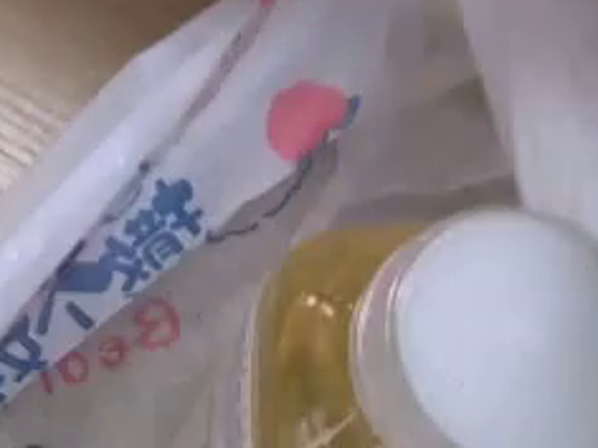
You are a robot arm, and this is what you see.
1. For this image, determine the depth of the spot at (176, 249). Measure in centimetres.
around 27.2cm
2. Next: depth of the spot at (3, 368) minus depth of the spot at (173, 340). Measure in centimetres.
around -4.0cm
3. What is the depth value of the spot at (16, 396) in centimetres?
around 27.0cm
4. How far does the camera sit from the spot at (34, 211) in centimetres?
around 25.1cm
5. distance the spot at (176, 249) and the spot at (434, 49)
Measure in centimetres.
around 12.8cm
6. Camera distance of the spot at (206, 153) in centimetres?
around 27.6cm
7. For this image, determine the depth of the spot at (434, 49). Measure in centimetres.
around 32.0cm
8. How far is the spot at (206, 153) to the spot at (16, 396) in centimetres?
around 10.2cm
